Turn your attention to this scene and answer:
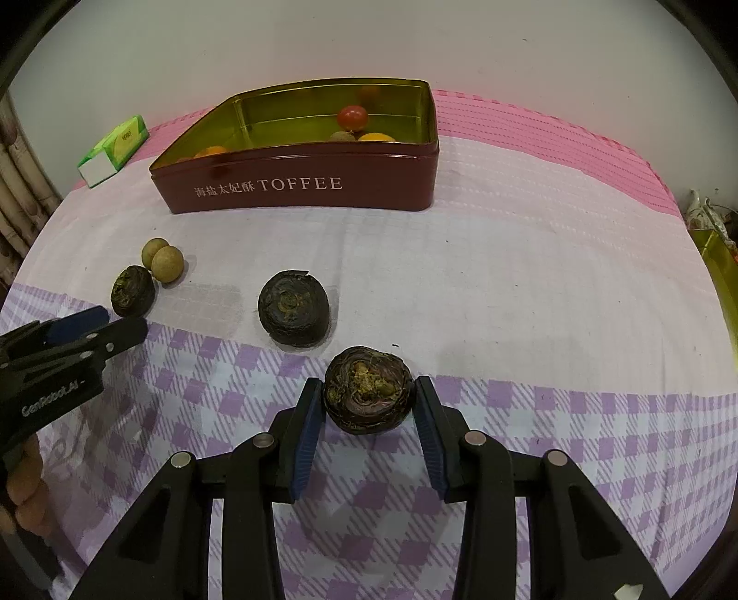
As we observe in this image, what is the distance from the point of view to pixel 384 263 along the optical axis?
163 mm

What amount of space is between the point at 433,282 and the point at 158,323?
17.5 cm

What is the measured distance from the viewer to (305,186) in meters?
0.175

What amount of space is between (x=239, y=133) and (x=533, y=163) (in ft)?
1.110

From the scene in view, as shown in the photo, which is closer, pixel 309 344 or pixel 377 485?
pixel 377 485

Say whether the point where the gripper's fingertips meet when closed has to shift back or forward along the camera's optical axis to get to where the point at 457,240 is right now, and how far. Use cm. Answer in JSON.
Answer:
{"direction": "forward", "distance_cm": 4.1}

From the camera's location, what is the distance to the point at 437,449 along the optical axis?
76mm

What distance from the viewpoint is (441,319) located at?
14.4cm

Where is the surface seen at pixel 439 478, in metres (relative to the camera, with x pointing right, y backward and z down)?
(0.020, -0.069, 0.046)

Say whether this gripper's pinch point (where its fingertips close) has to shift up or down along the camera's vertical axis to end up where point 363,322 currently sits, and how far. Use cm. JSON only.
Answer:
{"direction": "up", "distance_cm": 3.2}

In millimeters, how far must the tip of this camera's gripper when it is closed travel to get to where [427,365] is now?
30

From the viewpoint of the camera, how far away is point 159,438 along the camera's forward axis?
4.53 inches

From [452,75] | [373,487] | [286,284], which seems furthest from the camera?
[452,75]

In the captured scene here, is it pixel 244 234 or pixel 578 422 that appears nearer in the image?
pixel 578 422

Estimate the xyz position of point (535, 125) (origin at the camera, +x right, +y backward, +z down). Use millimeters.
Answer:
(223, -268, -250)

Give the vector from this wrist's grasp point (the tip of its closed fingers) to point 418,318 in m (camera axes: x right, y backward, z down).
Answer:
(0.025, -0.016, -0.034)

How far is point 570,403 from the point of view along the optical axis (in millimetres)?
117

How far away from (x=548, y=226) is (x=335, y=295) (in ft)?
0.545

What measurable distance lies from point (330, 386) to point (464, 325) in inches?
3.02

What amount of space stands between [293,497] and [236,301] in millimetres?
122

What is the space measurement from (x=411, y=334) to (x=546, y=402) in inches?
3.17

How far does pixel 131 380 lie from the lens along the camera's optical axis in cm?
13.1

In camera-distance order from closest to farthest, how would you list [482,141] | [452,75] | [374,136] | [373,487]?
[373,487]
[374,136]
[482,141]
[452,75]

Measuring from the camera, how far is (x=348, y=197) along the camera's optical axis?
0.593ft

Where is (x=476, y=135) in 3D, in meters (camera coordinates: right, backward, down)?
(0.117, -0.246, -0.190)

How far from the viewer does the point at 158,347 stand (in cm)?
14.2
